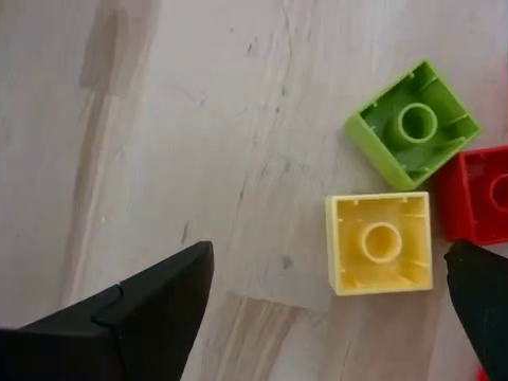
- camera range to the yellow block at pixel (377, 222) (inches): 4
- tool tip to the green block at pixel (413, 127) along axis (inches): 1
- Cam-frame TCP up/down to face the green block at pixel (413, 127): up
